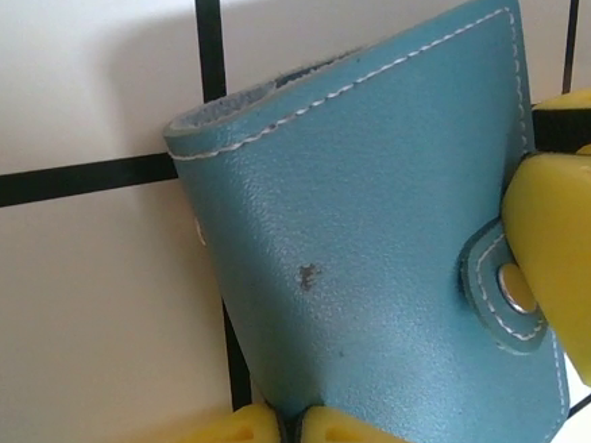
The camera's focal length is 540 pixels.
Guess how far the card holder seen at (367, 247) is from the lens.
A. 1.6 inches
B. 0.8 inches
C. 6.7 inches
D. 3.3 inches
D
distance from camera to pixel (167, 170)?
A. 1.7 inches
B. 3.1 inches
C. 0.9 inches
B
Compute the depth of pixel (243, 377) in camera coordinates.
A. 3.7 inches
B. 6.6 inches
A
What's the camera depth reading for pixel (11, 346)?
A. 5.6 inches
B. 1.3 inches
C. 11.4 inches
D. 2.7 inches
D
Tell me the distance from the viewpoint to pixel (563, 184).
A. 3.6 inches
B. 1.6 inches
C. 2.4 inches
A
Estimate the true distance between the card holder seen at (367, 247) and pixel (97, 268).
A. 0.9 inches
B. 1.6 inches
B
Distance from pixel (325, 81) to pixel (563, 184)?
A. 0.5 inches
B. 1.0 inches
C. 1.8 inches
C
Let me know whether pixel (413, 38) is farther from the camera than 2 inches.
A. Yes
B. No
A
